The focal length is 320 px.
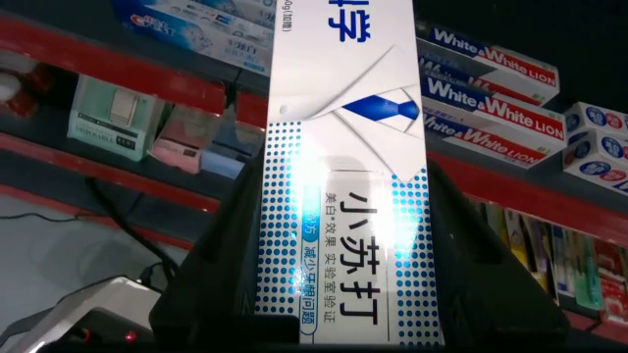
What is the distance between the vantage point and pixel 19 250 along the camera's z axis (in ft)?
3.540

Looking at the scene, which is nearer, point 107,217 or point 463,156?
point 463,156

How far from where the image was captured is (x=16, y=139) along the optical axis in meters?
0.735

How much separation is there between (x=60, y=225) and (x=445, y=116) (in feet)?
4.211

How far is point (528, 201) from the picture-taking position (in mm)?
376

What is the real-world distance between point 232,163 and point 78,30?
0.404m

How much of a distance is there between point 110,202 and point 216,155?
1.881ft

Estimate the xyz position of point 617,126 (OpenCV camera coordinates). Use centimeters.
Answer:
(35.8, -5.8, 36.5)

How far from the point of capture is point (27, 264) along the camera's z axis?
1069 mm

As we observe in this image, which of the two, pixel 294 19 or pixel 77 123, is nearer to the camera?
pixel 294 19

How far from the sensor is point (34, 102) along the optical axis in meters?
0.750

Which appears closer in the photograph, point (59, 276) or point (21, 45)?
point (21, 45)

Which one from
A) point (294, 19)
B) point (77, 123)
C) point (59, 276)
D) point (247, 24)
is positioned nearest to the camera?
point (294, 19)

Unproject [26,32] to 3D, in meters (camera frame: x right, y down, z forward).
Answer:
(-0.313, -0.163, 0.366)

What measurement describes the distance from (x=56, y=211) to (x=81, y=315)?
454 millimetres

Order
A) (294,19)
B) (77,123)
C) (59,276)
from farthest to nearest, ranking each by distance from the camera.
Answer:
(59,276)
(77,123)
(294,19)

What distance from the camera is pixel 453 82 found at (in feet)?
1.097

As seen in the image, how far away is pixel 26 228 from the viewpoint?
1.101 metres

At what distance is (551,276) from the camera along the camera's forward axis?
2.500 ft

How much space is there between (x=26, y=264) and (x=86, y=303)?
0.373m

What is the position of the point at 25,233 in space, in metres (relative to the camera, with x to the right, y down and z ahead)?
(-0.947, 0.191, 1.096)

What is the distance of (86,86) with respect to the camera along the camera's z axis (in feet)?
2.335

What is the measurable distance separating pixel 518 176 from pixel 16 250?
1417 mm
